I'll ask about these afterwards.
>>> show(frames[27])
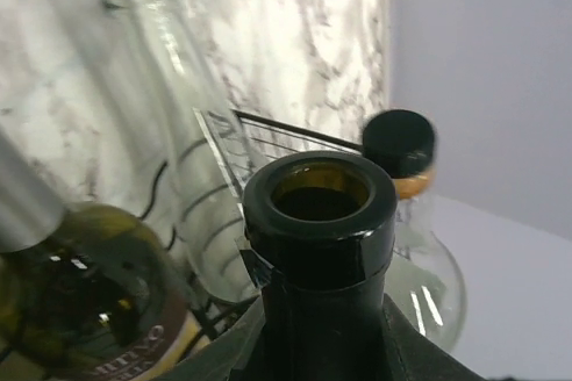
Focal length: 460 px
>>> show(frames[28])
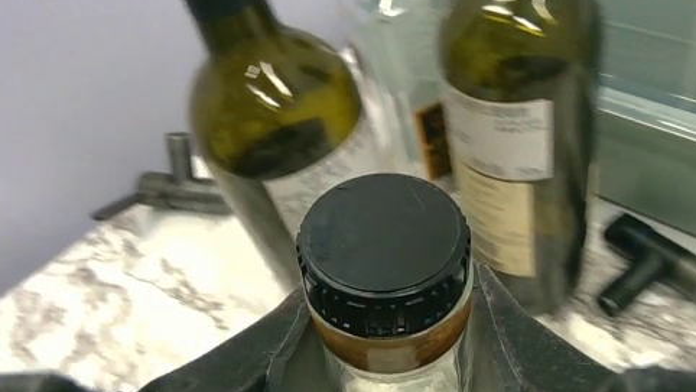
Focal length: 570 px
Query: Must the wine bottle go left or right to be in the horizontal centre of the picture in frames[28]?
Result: left
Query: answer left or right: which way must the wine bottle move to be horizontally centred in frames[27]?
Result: right
